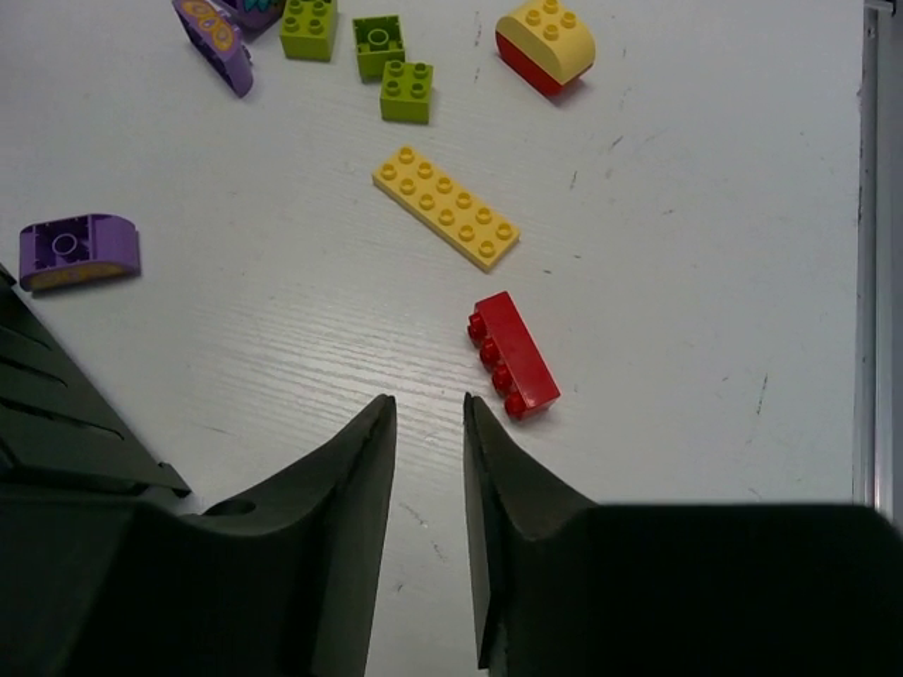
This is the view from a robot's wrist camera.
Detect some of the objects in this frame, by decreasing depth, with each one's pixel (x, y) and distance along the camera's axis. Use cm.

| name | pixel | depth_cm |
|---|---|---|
| red toy brick | [510, 54] | 37.8 |
| green toy brick | [378, 40] | 37.2 |
| green toy brick | [407, 88] | 35.5 |
| purple toy brick | [208, 30] | 34.6 |
| yellow toy brick | [549, 34] | 34.3 |
| yellow toy brick | [456, 215] | 33.7 |
| purple toy brick | [71, 250] | 30.7 |
| red toy brick | [508, 350] | 28.8 |

